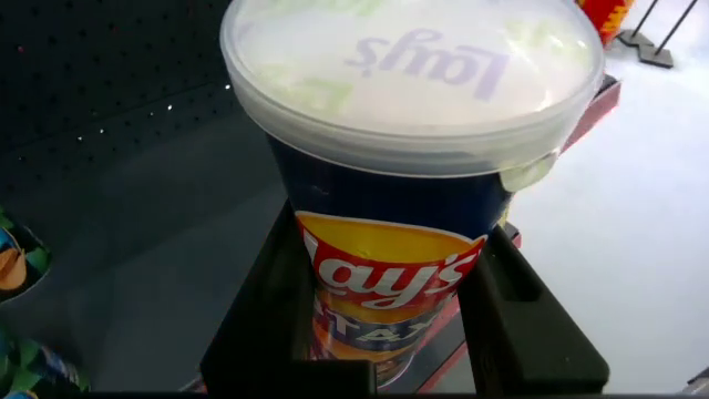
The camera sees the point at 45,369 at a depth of 0.203 m.
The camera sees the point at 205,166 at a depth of 0.405 m.
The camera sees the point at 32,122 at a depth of 0.346 m.
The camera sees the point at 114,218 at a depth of 0.349 m.
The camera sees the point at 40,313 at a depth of 0.281 m.
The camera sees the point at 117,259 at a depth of 0.317 m.
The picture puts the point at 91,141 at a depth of 0.387 m.
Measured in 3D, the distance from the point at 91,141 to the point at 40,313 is 0.193 m.
